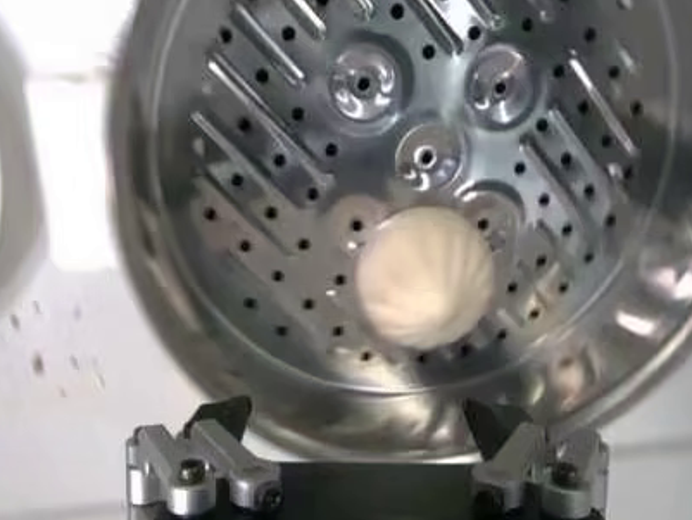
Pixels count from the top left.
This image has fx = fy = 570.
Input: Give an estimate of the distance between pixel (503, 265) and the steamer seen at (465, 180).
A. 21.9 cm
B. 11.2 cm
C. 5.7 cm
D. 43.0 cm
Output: C
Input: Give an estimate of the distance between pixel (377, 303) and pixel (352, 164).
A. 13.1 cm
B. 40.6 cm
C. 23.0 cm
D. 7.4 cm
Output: D
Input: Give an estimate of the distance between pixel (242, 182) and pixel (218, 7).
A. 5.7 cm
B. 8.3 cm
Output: B
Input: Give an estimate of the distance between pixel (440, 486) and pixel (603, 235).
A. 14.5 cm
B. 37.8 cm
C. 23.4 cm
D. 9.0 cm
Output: C
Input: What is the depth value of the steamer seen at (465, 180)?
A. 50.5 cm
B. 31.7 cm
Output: B
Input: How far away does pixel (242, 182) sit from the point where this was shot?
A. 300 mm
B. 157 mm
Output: A
